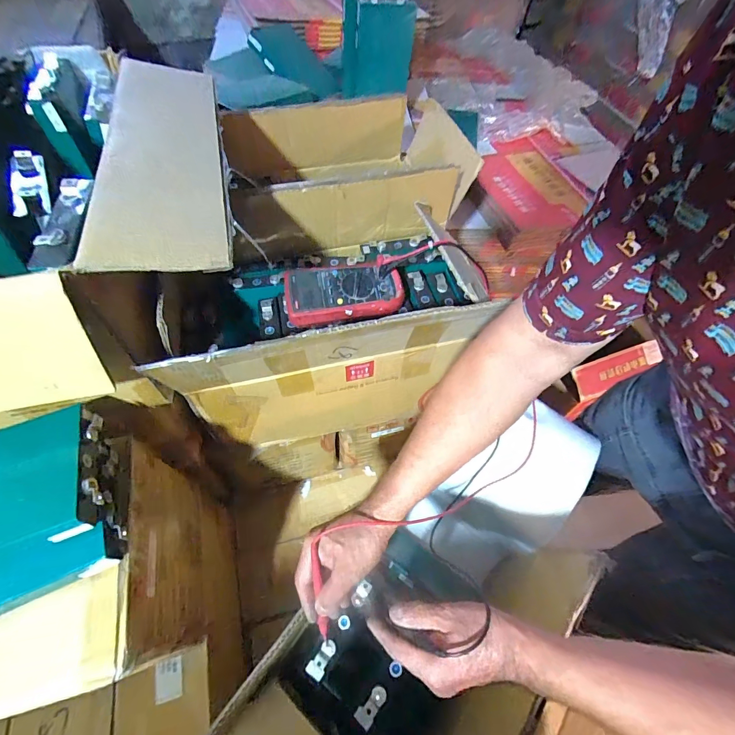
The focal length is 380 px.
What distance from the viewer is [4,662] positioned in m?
0.36

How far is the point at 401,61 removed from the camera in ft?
3.49

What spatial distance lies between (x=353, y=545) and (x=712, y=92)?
439 millimetres

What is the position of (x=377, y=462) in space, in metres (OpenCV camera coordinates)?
(0.023, 0.231, 0.926)

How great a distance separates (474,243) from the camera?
1114mm

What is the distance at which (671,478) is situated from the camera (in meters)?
0.52

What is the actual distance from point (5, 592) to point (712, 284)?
0.62 meters

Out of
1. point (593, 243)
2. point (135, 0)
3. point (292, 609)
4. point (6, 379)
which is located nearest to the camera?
point (593, 243)

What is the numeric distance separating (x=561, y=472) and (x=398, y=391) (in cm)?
29.9

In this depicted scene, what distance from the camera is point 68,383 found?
36.3 centimetres

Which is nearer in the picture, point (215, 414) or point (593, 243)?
point (593, 243)

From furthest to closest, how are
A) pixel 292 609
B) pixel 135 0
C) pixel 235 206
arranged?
pixel 135 0
pixel 292 609
pixel 235 206

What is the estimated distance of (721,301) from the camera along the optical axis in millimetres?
215

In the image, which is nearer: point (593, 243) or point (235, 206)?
point (593, 243)

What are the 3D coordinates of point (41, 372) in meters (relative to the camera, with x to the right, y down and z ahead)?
(-0.301, 0.004, 0.352)

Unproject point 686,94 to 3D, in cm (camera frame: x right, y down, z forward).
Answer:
(15.9, -13.7, 19.1)

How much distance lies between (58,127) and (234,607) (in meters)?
0.76

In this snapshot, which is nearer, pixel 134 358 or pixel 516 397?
pixel 516 397

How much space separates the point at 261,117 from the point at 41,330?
1.764ft

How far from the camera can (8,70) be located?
52.5 cm

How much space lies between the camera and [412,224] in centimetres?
68.6

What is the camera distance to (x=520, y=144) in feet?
4.01

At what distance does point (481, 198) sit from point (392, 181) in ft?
1.98
